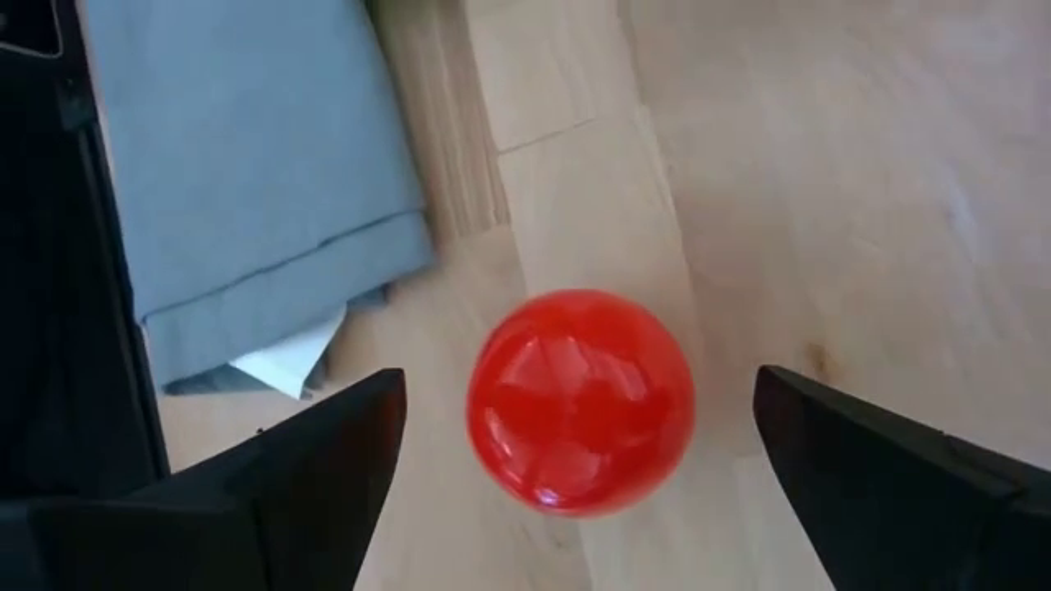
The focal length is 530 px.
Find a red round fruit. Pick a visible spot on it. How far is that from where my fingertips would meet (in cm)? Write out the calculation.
Where the fingertips would meet: at (578, 387), depth ≈ 10.9 cm
Red round fruit: at (582, 383), depth ≈ 11.7 cm
Ahead = object depth - fingertip depth = 11.7 - 10.9 = 0.8 cm
Right of the fingertips ≈ 0.2 cm
Down from the fingertips ≈ 0.0 cm
Total distance = √(ahead² + right² + down²) = √(0.8² + 0.2² + 0.0²) = 0.8 cm
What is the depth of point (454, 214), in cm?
17.5
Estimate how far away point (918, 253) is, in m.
0.123
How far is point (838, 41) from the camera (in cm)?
12.8
